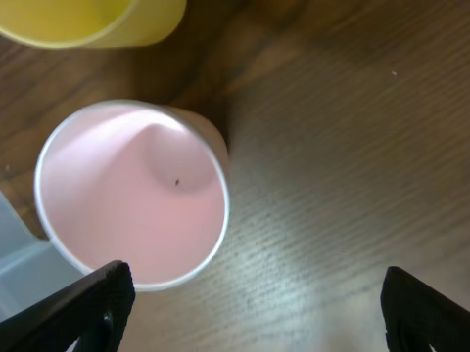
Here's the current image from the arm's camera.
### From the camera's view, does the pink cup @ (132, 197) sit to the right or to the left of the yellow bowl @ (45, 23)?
Right

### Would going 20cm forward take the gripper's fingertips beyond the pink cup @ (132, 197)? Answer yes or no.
Yes

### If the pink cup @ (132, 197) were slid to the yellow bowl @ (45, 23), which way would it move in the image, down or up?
Up

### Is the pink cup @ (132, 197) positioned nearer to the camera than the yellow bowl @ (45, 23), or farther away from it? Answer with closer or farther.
Farther

